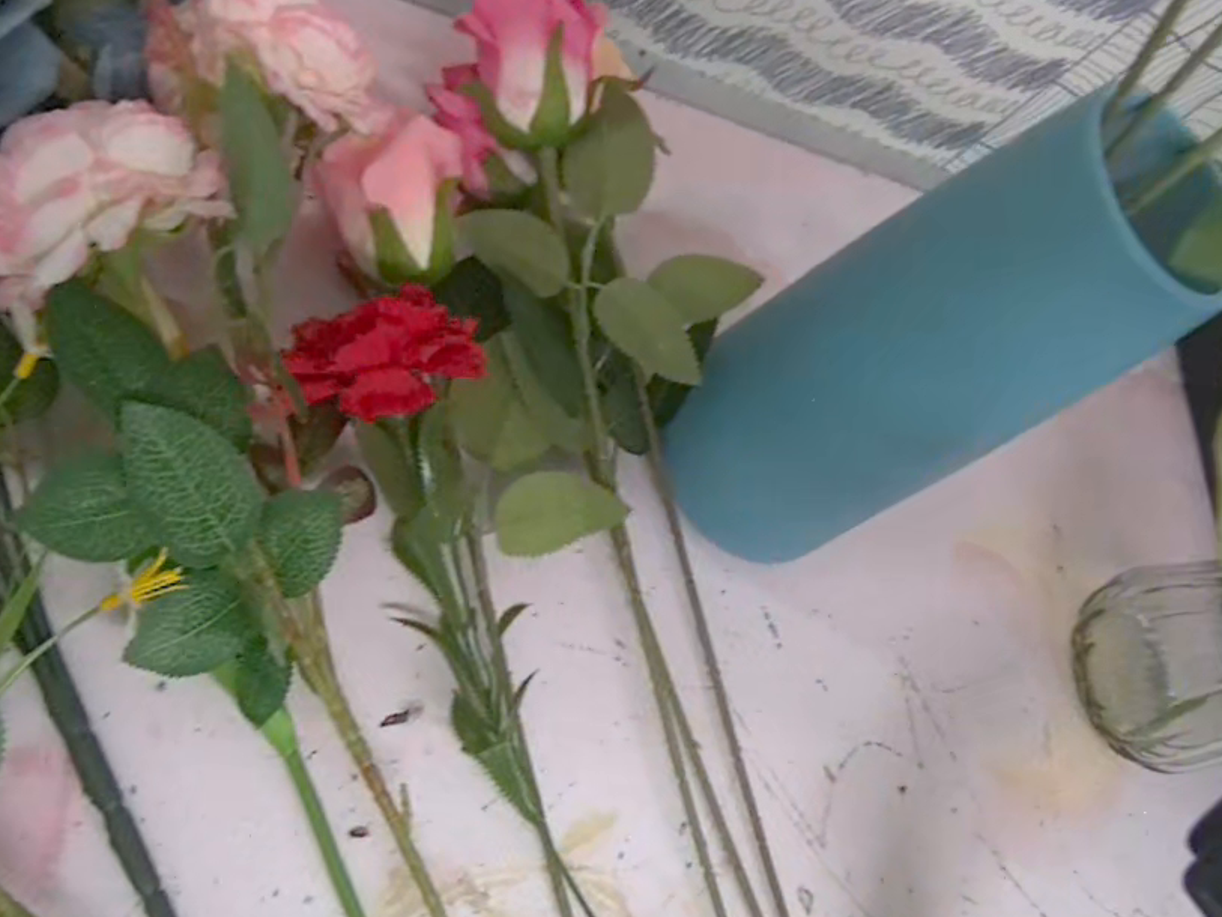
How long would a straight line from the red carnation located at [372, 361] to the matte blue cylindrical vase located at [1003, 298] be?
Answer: 198 mm
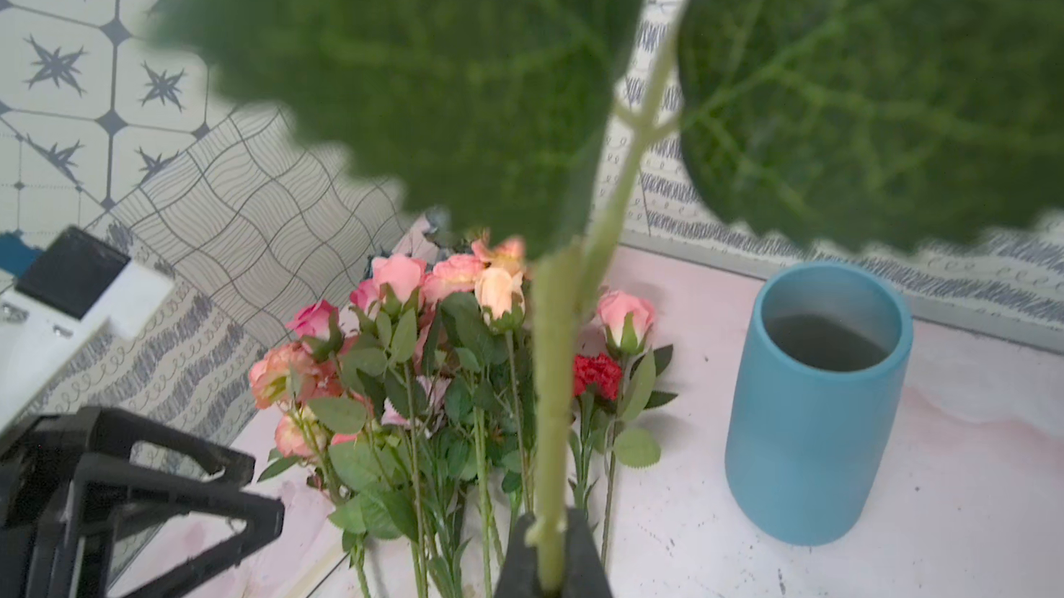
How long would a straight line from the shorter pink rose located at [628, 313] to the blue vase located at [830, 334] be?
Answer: 215 mm
